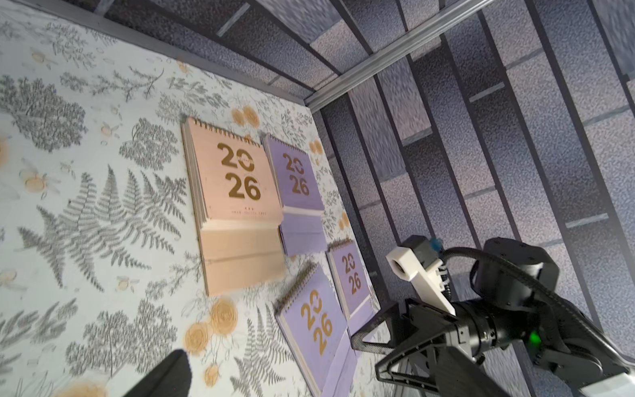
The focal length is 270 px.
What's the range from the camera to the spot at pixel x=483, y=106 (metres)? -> 0.67 m
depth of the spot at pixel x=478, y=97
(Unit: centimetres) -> 67 cm
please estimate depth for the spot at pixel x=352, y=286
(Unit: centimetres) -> 61 cm
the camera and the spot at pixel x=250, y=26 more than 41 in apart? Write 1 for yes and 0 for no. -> 0
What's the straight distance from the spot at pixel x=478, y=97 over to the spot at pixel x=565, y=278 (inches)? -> 17 in
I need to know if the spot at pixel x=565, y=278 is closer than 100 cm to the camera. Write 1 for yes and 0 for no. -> 1
